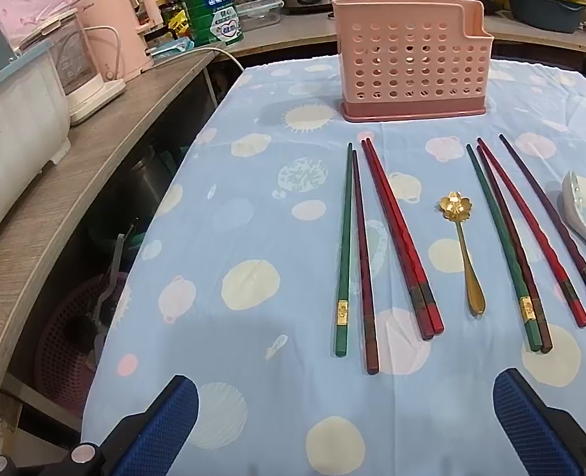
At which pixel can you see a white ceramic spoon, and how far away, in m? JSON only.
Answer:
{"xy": [575, 214], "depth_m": 0.242}

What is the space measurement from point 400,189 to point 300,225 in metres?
0.099

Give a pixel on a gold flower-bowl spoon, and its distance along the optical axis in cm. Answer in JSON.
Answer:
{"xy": [464, 252], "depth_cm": 25.6}

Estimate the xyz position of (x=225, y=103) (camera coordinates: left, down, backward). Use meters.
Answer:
(0.110, -0.211, -0.537)

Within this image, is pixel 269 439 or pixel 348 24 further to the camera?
pixel 348 24

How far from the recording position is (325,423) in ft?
0.623

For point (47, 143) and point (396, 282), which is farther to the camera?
point (47, 143)

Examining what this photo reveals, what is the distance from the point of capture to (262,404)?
0.679 feet

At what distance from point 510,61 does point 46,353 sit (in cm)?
103.3

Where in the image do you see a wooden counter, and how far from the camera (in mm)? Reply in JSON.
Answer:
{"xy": [48, 205], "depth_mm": 369}

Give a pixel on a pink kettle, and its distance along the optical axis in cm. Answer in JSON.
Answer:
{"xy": [122, 34], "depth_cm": 63.7}

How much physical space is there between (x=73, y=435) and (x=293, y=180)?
1.336 ft

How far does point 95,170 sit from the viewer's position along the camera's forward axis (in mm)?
392

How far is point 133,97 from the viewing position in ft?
1.904

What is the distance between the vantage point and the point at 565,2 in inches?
22.11

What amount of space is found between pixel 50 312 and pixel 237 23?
2.534ft

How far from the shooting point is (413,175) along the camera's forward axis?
1.084 ft

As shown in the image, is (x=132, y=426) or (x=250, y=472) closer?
(x=132, y=426)

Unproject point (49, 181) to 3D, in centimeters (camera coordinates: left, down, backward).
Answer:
(34.7, -8.6, -42.3)

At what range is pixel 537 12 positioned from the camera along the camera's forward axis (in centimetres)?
63.5

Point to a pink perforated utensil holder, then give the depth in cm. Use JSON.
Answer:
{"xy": [411, 60], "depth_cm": 35.9}

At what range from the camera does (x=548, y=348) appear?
0.182m
